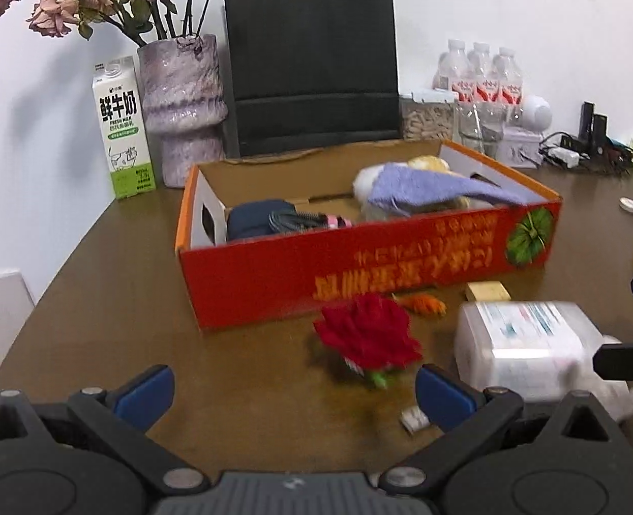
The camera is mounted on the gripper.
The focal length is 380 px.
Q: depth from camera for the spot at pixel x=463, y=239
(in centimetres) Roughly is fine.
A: 28 cm.
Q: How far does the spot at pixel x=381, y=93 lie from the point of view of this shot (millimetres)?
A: 551 mm.
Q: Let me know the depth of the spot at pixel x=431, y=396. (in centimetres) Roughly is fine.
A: 12 cm.
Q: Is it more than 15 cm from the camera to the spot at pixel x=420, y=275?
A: Yes.
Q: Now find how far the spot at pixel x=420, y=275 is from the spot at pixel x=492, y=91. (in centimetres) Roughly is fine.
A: 55 cm.
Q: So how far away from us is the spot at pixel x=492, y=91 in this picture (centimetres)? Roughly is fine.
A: 63 cm.
